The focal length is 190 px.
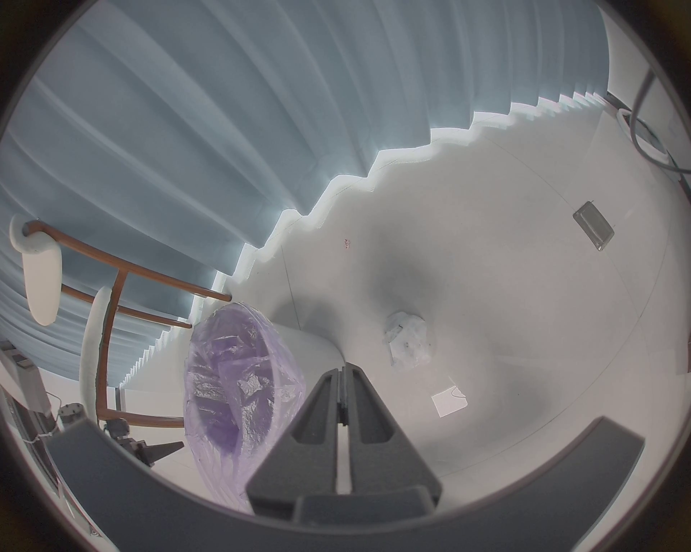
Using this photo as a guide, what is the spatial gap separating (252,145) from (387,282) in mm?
464

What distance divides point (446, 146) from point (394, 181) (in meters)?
0.240

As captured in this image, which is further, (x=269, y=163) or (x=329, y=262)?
(x=329, y=262)

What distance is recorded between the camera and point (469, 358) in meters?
0.306

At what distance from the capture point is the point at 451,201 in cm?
44.3

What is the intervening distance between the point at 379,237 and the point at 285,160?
33.9cm

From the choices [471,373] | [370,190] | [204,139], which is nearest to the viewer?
[471,373]

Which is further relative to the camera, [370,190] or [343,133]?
[370,190]

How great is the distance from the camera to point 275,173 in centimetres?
44.4

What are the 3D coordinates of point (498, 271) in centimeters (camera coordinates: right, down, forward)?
(33.3, -0.9, 33.6)

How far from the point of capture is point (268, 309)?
58.5 centimetres

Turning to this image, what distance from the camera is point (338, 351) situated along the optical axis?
0.431 metres

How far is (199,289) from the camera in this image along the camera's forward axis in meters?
0.619

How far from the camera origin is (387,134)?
508mm

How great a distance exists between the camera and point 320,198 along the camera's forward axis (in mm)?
682

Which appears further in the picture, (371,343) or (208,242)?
(208,242)

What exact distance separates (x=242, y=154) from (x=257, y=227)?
0.260m

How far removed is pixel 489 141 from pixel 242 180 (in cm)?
83.3

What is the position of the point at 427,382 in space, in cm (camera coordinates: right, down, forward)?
(16.5, 21.3, 32.4)

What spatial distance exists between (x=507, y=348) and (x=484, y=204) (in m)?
0.352

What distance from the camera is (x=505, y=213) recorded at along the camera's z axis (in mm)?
364

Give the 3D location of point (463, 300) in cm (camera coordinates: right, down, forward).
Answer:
(24.9, 5.2, 35.1)

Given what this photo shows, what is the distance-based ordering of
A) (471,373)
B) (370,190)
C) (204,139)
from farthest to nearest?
(370,190), (204,139), (471,373)
